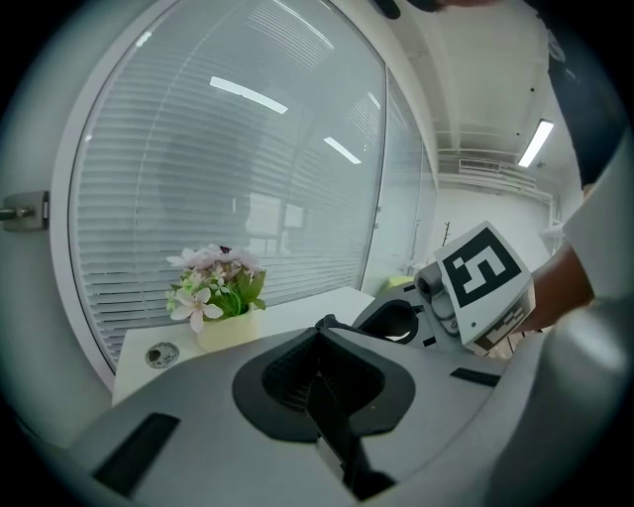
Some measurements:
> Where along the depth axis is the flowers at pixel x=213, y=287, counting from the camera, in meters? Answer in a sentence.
The flowers at pixel x=213, y=287 has a depth from the camera of 0.21 m.
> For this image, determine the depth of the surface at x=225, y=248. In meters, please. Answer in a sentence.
The surface at x=225, y=248 lies at roughly 0.26 m from the camera.
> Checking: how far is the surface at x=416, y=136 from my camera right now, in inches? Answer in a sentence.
The estimated depth of the surface at x=416, y=136 from the camera is 46 in.
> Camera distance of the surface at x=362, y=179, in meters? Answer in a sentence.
The z-distance from the camera to the surface at x=362, y=179 is 0.64 m.
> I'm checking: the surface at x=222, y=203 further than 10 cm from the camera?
yes
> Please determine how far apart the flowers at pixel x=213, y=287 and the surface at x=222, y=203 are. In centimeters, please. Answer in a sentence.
The Euclidean distance from the flowers at pixel x=213, y=287 to the surface at x=222, y=203 measures 21 cm.
